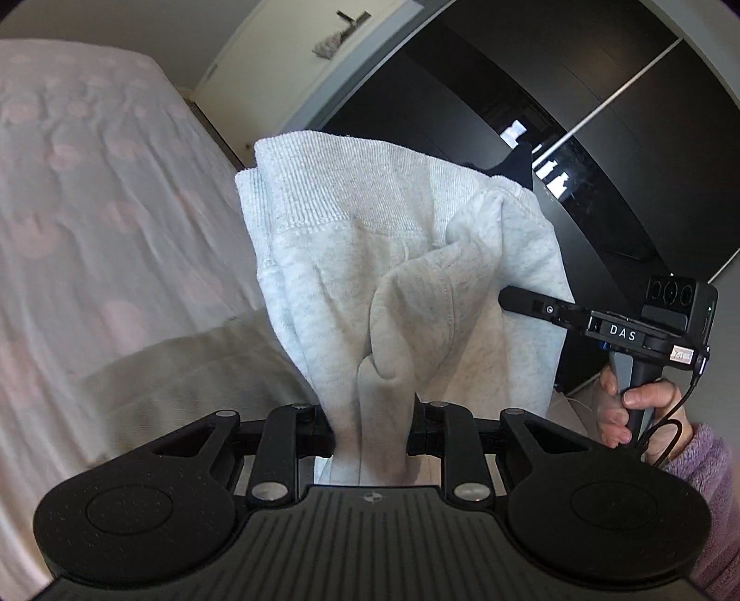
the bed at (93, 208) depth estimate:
35 cm
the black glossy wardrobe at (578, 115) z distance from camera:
106 cm
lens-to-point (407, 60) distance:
127 cm
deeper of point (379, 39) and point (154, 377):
point (379, 39)
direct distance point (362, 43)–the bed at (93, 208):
145 cm
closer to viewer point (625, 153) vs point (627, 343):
point (627, 343)
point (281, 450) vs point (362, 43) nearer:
point (281, 450)
